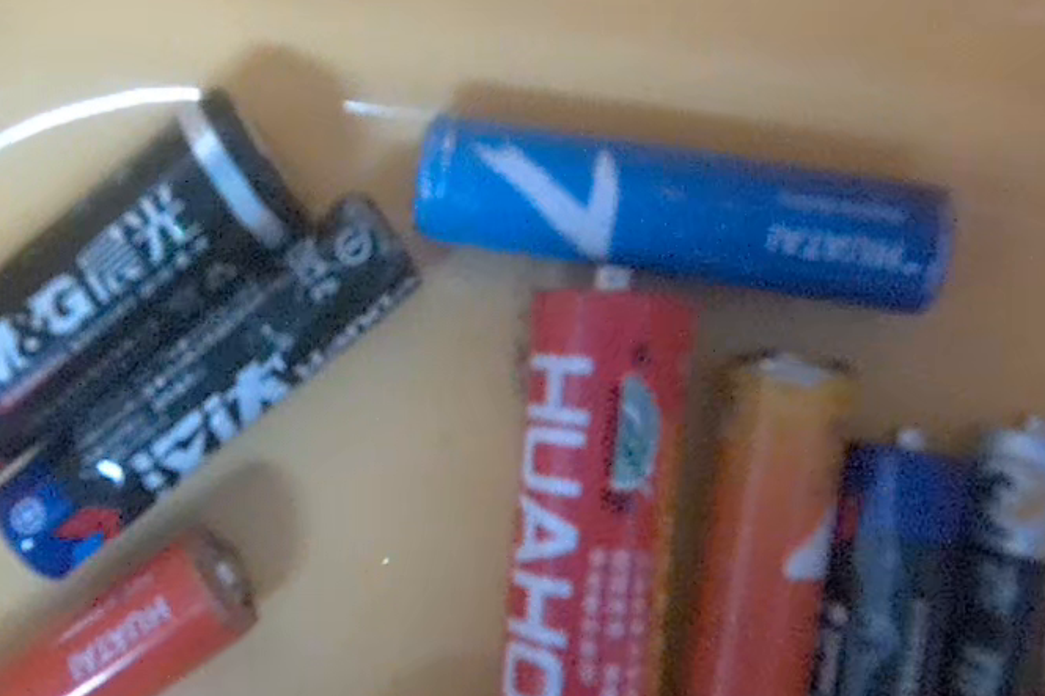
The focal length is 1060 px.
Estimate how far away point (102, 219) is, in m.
0.09
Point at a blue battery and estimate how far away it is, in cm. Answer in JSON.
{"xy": [519, 192], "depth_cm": 8.5}
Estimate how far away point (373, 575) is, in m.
0.10
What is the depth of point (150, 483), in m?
0.09
